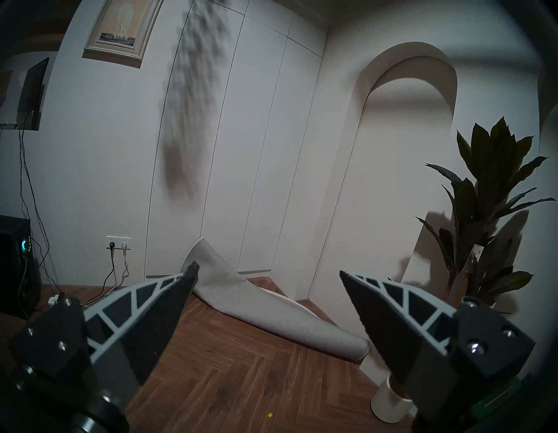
Q1. Range to pixel <259, 206>?
A1. approximately 1.95 m

Q2. Pixel <371, 301> closer than the rolled grey mat at <257, 302>? True or false?
A2. true

Q3. Find the depth of pixel <278, 259>.
A3. approximately 2.16 m

Q4. I want to know how far the rolled grey mat at <257, 302> is from pixel <371, 301>.
A4. approximately 1.59 m

